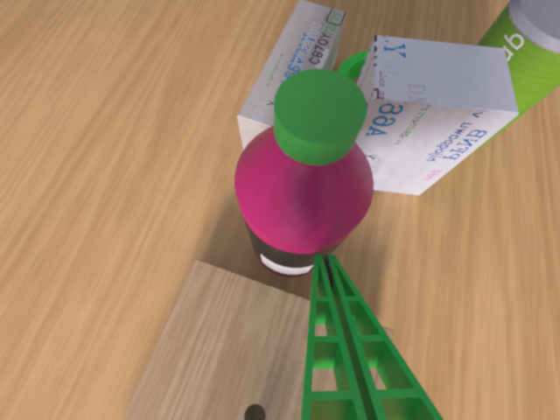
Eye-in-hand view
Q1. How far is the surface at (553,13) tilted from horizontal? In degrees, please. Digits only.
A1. 0

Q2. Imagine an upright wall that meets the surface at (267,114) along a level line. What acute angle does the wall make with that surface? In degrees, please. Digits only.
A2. 90

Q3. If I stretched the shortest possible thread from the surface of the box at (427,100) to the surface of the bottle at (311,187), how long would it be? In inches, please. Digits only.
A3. 1.3

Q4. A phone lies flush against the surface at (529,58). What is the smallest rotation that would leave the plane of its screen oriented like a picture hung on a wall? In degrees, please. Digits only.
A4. 0

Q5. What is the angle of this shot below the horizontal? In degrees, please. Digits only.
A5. 70

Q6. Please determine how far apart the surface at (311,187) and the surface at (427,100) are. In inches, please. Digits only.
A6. 4.1

